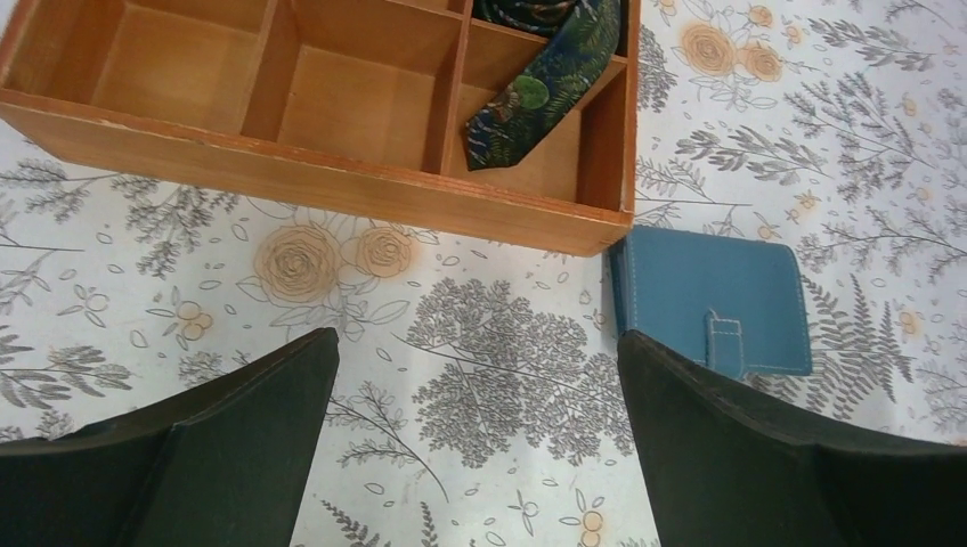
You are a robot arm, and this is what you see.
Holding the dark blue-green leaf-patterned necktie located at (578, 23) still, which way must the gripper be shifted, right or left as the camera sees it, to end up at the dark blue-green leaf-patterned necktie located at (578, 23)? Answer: right
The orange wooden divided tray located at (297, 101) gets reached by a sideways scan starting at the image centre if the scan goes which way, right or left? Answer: left
